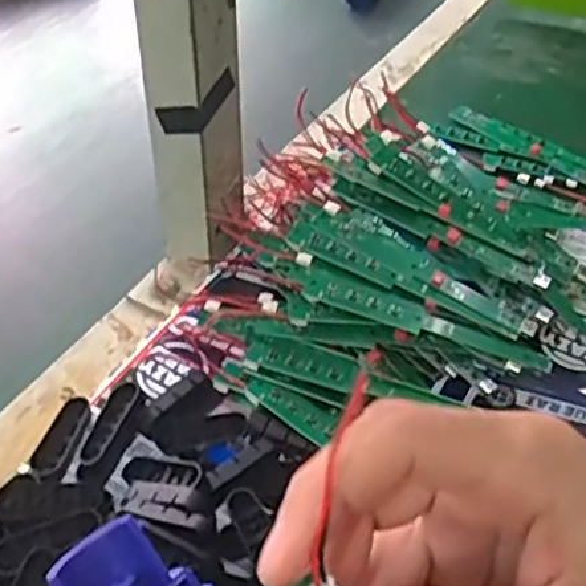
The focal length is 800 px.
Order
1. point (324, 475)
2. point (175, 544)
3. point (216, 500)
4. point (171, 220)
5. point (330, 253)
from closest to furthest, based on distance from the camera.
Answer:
point (324, 475)
point (175, 544)
point (216, 500)
point (330, 253)
point (171, 220)

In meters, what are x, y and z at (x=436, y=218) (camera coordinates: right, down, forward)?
(0.086, -0.045, 0.476)

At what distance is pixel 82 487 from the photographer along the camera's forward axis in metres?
0.403

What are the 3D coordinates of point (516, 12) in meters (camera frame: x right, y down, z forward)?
(0.239, -0.300, 0.831)

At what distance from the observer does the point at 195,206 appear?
1.633 ft

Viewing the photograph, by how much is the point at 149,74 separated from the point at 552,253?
273 mm

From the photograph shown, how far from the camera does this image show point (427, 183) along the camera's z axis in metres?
0.492

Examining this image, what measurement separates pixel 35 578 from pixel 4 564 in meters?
0.024

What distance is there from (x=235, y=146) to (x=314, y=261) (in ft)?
0.304

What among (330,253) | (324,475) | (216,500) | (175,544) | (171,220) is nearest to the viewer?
(324,475)

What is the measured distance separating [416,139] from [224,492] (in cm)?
26.5

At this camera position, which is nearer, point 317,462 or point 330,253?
point 317,462

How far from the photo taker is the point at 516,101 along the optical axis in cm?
77.3

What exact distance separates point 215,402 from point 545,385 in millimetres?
185

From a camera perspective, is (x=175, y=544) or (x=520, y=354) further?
(x=520, y=354)

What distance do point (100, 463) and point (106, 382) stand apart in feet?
0.198

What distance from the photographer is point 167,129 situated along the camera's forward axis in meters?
0.470

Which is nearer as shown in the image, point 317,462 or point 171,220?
point 317,462

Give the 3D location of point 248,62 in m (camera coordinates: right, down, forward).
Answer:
(-0.099, -0.509, 1.743)

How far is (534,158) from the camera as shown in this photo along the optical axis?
628 mm

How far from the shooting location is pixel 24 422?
1.510ft

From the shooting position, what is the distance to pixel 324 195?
1.615 feet

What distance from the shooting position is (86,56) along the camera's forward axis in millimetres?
775
